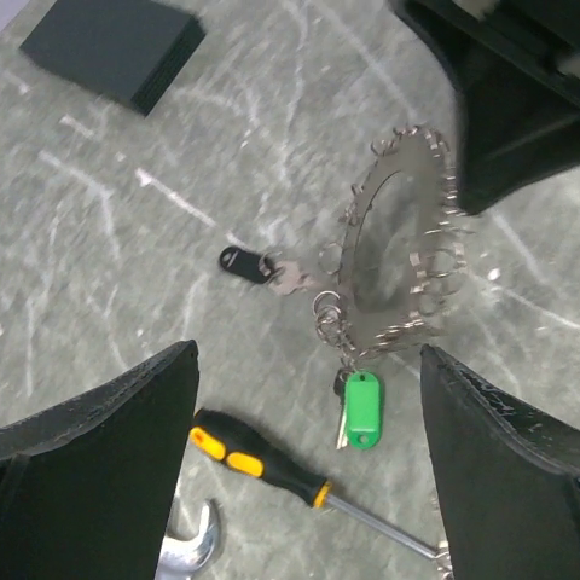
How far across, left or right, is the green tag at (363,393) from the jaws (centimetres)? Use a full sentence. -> Seen from the wrist camera, the green tag at (363,393) is offset from the fingertips by 2.7 centimetres to the right.
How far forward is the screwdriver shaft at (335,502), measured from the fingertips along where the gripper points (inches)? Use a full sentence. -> For the fingertips to be even with the screwdriver shaft at (335,502), the arm must advance 0.9 inches.
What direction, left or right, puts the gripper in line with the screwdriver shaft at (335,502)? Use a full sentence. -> The side of the gripper that the screwdriver shaft at (335,502) is on is the right.
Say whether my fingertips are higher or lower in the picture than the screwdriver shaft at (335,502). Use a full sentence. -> The fingertips are higher in the picture.
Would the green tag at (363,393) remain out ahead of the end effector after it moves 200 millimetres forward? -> No.
